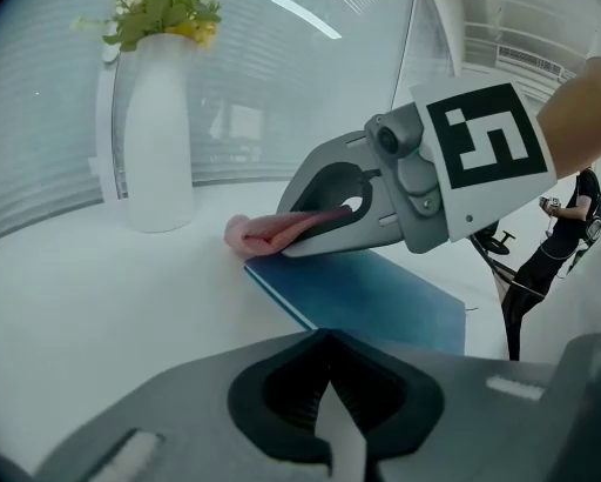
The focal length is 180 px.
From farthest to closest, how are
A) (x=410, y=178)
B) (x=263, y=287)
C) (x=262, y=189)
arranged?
(x=262, y=189) > (x=263, y=287) > (x=410, y=178)

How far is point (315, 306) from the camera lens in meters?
0.150

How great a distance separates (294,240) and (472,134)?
0.445 feet

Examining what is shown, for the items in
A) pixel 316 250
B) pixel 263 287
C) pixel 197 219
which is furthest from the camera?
pixel 197 219

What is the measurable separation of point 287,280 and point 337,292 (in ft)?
0.168

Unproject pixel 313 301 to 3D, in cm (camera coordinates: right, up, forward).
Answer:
(1.2, -5.5, 15.5)

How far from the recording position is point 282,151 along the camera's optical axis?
0.525 meters

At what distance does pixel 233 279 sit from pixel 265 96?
482mm

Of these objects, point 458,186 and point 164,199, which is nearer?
point 458,186

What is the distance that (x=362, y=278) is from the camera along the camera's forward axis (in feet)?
0.615

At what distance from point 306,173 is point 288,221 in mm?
44

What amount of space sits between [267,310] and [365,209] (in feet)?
0.383

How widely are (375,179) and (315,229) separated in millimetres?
59

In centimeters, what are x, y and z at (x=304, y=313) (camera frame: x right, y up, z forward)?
(0.3, -6.1, 14.3)

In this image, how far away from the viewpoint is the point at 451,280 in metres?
0.216

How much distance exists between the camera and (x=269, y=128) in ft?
1.517

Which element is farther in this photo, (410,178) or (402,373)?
(410,178)

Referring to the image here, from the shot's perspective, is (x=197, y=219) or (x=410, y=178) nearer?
(x=410, y=178)

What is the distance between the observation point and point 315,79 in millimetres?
448

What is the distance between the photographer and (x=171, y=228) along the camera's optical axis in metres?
0.225

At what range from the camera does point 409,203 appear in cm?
10.0

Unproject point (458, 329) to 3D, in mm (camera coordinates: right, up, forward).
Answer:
(161, -93, 129)

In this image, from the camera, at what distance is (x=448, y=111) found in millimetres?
61
